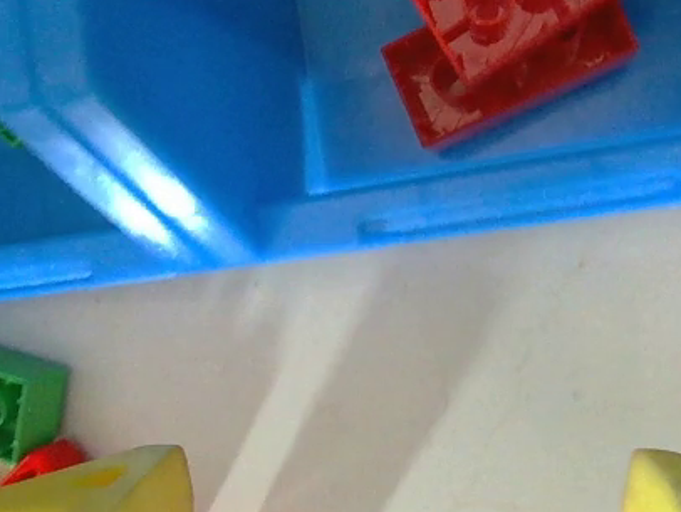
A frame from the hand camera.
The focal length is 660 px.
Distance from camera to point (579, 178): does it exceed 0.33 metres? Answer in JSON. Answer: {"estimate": false}
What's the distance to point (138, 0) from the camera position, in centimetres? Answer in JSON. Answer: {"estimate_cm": 13.6}
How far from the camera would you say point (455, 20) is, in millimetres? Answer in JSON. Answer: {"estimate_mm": 161}
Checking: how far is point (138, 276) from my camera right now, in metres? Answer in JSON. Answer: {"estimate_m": 0.182}
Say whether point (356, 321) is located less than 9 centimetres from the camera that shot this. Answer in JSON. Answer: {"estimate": false}
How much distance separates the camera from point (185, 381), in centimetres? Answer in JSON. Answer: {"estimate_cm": 24.3}
